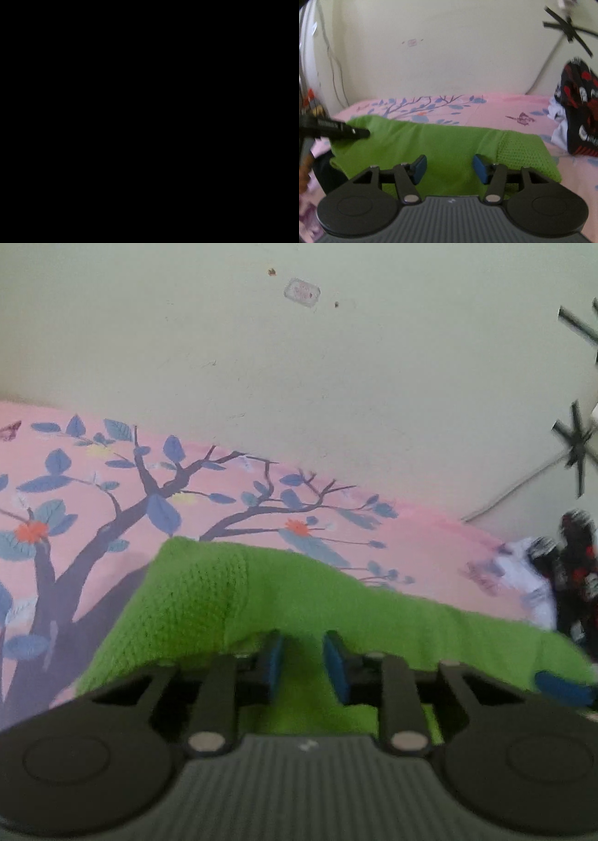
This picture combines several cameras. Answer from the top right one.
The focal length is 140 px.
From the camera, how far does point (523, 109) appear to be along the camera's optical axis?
35.2 cm

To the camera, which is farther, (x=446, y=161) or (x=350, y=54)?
(x=350, y=54)

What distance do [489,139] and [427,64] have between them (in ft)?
1.33

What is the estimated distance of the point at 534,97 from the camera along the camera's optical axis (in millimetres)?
381

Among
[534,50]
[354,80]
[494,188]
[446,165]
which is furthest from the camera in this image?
[354,80]

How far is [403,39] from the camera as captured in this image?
428mm

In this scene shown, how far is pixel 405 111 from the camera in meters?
0.44

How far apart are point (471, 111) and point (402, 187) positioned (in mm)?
329

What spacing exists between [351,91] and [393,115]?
47.8 cm

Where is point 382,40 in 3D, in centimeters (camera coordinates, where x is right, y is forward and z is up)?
(-28.9, 45.0, 34.9)

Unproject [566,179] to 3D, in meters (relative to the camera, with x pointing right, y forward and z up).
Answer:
(0.157, 0.131, -0.075)

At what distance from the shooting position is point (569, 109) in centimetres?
17.8

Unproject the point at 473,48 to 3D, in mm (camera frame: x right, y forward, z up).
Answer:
(67, 384, 235)

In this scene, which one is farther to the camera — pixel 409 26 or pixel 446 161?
pixel 409 26

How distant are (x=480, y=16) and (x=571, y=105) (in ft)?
1.16

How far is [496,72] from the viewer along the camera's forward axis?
1.308 ft

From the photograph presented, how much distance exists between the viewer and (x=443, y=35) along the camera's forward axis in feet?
1.27

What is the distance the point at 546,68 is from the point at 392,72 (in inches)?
22.37

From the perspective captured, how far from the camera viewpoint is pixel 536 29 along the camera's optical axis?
11.34 inches

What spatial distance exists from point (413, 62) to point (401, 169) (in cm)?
46.9

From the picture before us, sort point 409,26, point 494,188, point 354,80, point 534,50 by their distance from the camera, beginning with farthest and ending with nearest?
point 354,80 → point 409,26 → point 534,50 → point 494,188

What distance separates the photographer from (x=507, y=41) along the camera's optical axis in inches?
13.41

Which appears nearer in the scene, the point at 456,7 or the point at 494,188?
the point at 494,188
